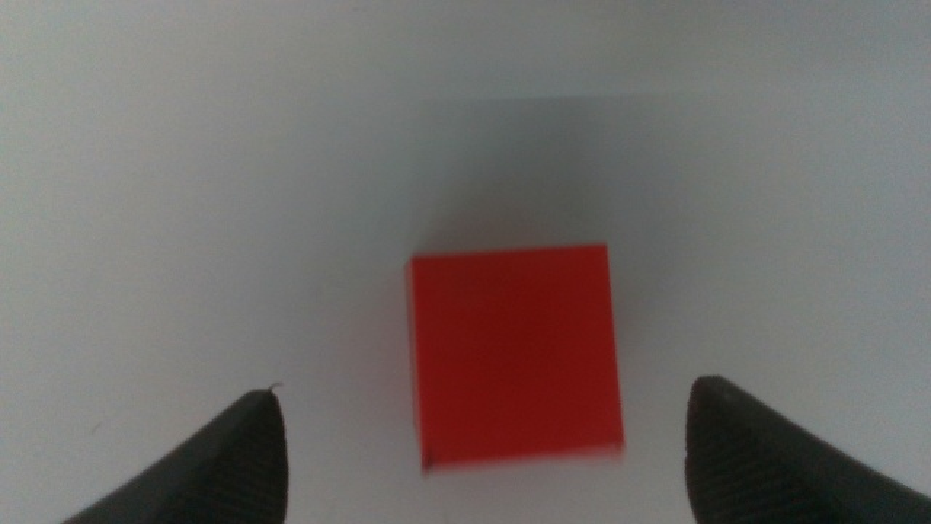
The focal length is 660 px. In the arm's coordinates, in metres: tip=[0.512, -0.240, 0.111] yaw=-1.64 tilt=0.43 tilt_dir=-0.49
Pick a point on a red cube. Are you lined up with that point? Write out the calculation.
Red cube: at (512, 357)
Going straight down, the gripper lands at: (448, 392)
Gap right in the picture ≈ 0.015 m
Gap up in the picture ≈ 0.008 m
Picture right, in the arm's axes = (cos(yaw), sin(yaw)) = (cos(-1.64), sin(-1.64)) = (-0.069, -0.998)
Picture up, in the arm's axes = (-sin(yaw), cos(yaw)) = (0.998, -0.069)
Move = gap right * picture right + gap up * picture up = 0.015 * (-0.069, -0.998) + 0.008 * (0.998, -0.069) = (0.007, -0.016) m
Target = tip + move = (0.512, -0.240) + (0.007, -0.016) = (0.519, -0.256) m
Length of the move = sqrt(0.007^2 + (-0.016)^2) = 0.017 m
Lined up (within 0.02 m)? 0.017 < 0.02, so yes
